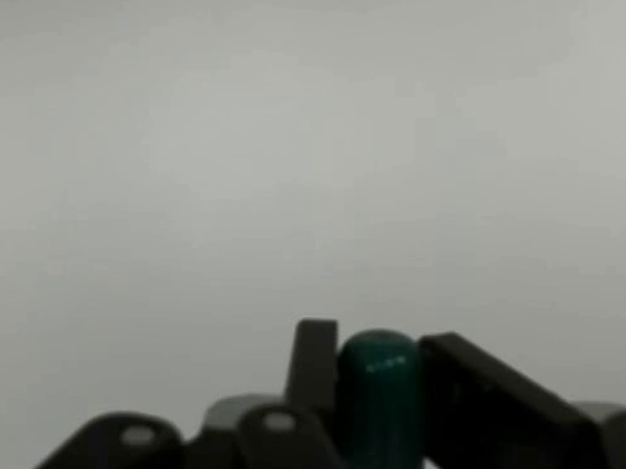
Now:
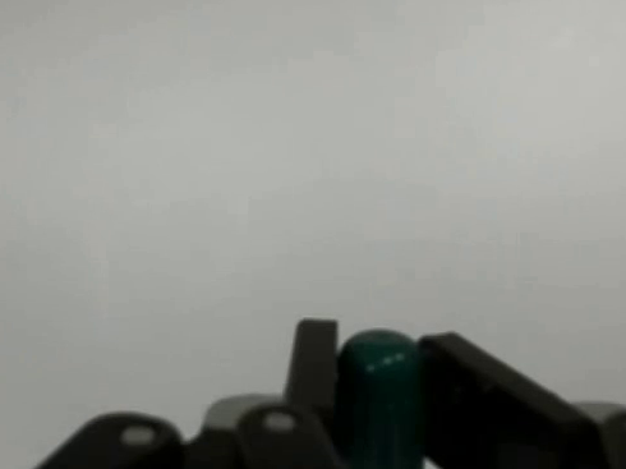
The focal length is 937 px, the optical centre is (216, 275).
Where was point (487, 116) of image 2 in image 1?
[602, 134]
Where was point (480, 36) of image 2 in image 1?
[610, 50]
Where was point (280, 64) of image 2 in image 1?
[403, 53]
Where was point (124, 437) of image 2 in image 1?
on the gripper
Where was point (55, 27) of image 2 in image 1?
out of view
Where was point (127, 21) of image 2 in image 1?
out of view
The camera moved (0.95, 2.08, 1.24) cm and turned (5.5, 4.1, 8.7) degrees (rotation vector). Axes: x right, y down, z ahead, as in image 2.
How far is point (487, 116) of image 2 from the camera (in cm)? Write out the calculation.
In image 1: (602, 134)
Lens distortion: small
Without the rotation = (602, 134) rotated by (-5.5, -4.1, -8.7) degrees = (504, 178)
Shift in y = 178 − 116 = 62 px
Pixels from centre = 178 − 275 = -97 px
Depth = (focal length × move down − pixels from centre × move ahead) ÷ shift = (937 × 2.08 − (-97) × 1.24) ÷ 62 = (1948.96 − (-120.28)) ÷ 62 = 2069.24 ÷ 62 = 33.4 cm
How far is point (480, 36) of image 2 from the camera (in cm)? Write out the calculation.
In image 1: (610, 50)
Lens distortion: small
Without the rotation = (610, 50) rotated by (-5.5, -4.1, -8.7) degrees = (497, 98)
Shift in y = 98 − 36 = 62 px
Pixels from centre = 98 − 275 = -177 px
Depth = (focal length × move down − pixels from centre × move ahead) ÷ shift = (937 × 2.08 − (-177) × 1.24) ÷ 62 = (1948.96 − (-219.48)) ÷ 62 = 2168.44 ÷ 62 = 35.0 cm
